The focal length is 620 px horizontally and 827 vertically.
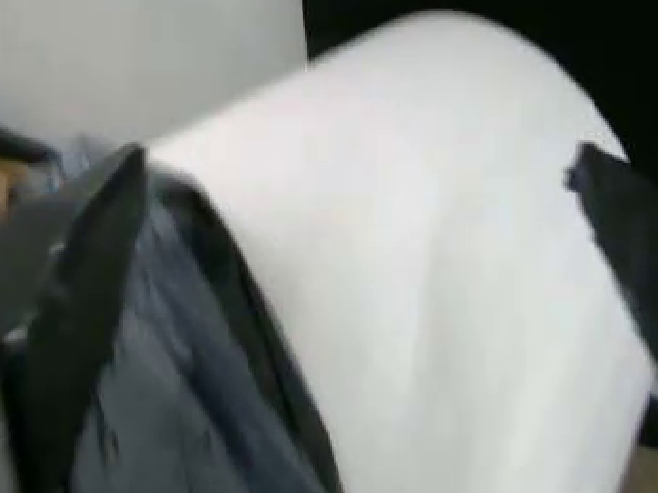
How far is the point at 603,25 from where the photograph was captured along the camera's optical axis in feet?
1.176

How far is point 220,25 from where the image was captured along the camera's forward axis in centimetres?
52.9

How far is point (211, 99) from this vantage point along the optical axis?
0.595 meters

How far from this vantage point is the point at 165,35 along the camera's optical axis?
564 mm

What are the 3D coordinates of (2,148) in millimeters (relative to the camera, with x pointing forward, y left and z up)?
(825, 456, 101)

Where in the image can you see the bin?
(456, 279)

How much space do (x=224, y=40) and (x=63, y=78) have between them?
0.251m

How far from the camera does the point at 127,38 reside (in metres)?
0.593

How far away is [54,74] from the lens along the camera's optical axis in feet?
2.231

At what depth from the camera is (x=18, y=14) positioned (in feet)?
2.106

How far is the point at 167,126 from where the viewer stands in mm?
646

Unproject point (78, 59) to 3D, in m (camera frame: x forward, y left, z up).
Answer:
(0.645, 0.274, 0.152)
